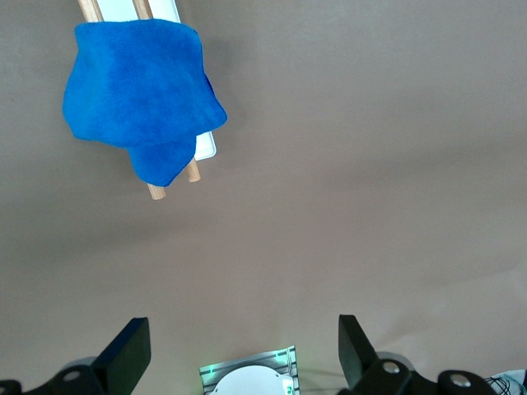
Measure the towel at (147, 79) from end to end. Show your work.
Real size ~ 14.9 cm
Edge pixels: (105, 144), (184, 24)
Size in pixels = sqrt((184 - 105)**2 + (144 - 24)**2) = 144 px
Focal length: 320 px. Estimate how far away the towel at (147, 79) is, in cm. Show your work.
Depth = focal length * real size / size in pixels = 320 * 14.9 / 144 = 33.1 cm
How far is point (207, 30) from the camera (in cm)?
41.8
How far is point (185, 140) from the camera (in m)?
0.352
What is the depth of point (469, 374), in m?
0.097
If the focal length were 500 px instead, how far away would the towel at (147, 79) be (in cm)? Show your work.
Depth = focal length * real size / size in pixels = 500 * 14.9 / 144 = 51.7 cm
